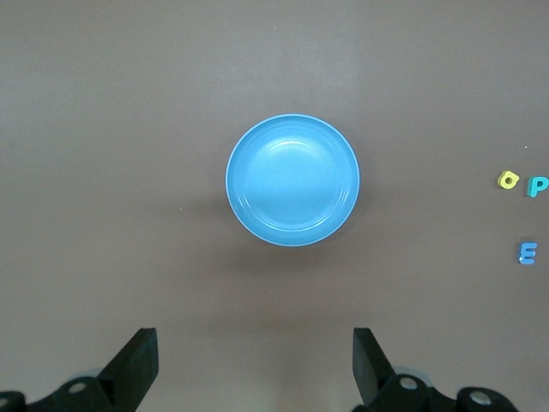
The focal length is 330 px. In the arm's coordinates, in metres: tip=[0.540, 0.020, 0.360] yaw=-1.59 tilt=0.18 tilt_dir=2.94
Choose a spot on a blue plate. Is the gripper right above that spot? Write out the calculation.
Blue plate: at (292, 180)
Going straight down, the gripper lands at: (277, 189)
Error right in the picture ~ 0.024 m
Error up in the picture ~ 0.013 m
Picture right, in the arm's axes = (cos(yaw), sin(yaw)) = (cos(-1.59), sin(-1.59)) = (-0.019, -1.000)
Picture up, in the arm's axes = (-sin(yaw), cos(yaw)) = (1.000, -0.019)
Move = error right * picture right + error up * picture up = 0.024 * (-0.019, -1.000) + 0.013 * (1.000, -0.019) = (0.013, -0.024) m
New position = tip + move = (0.540, 0.020) + (0.013, -0.024) = (0.553, -0.004) m
Length of the move = sqrt(0.013**2 + (-0.024)**2) = 0.027 m
Lined up (within 0.02 m)? 0.027 >= 0.02, so no
